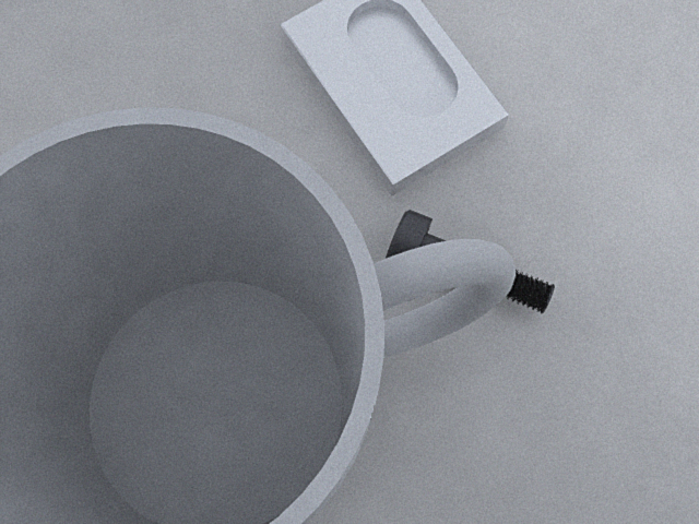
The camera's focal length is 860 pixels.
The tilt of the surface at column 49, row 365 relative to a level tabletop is 86°.
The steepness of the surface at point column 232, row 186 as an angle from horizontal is 89°.
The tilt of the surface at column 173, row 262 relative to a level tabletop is 85°.
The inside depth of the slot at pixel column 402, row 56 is 0.5 cm.
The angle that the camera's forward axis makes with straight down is 17°.
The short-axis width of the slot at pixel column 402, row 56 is 2.2 cm.
